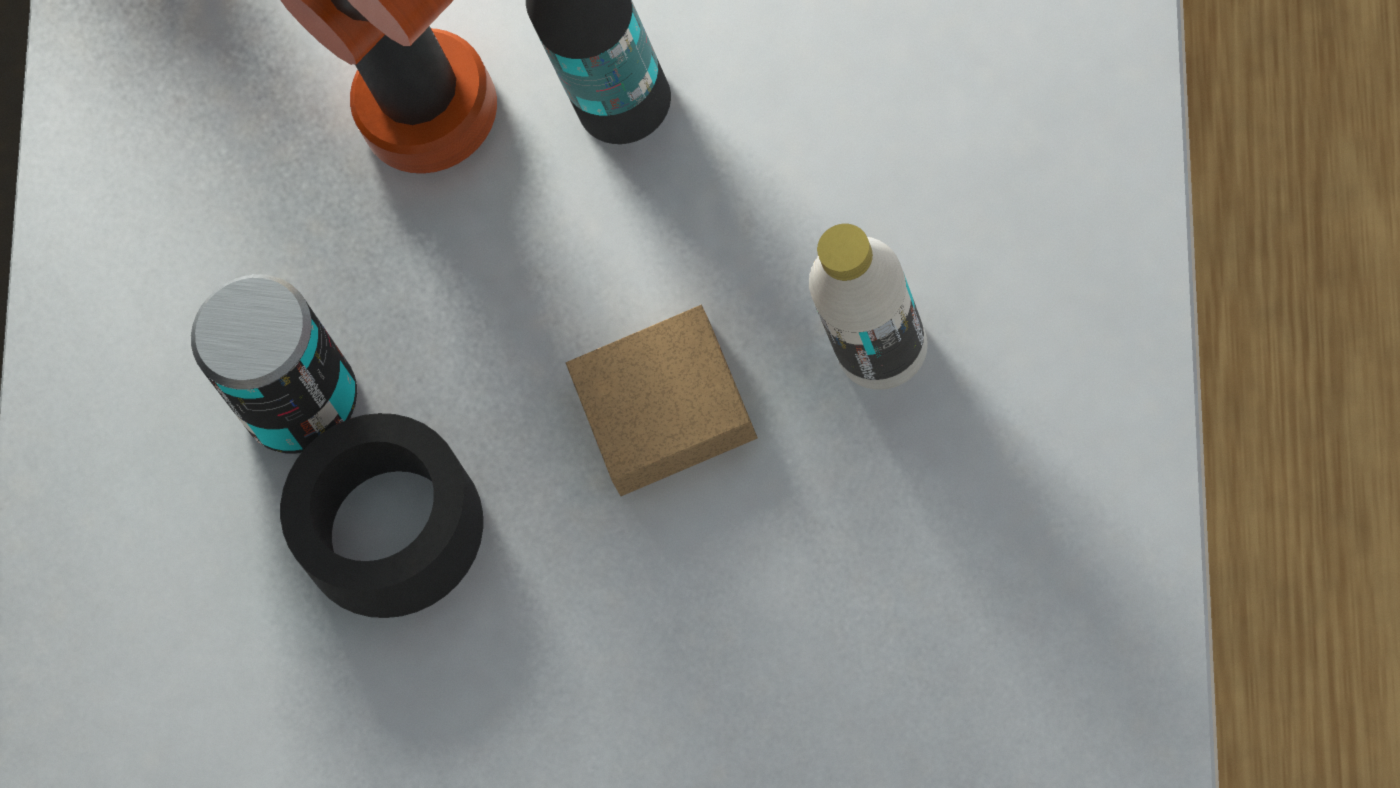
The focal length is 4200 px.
From the bottle located at <867, 308> to the point at <383, 606> it is 1 foot.
Seen from the camera, of the box located at <661, 400> and the point at <1398, 601> the further one is the point at <1398, 601>.
The camera's distance to the can located at <273, 362> comes out to 8 feet.
The 3D distance between the point at <1398, 601> and the box located at <661, 400> comes to 3 feet.
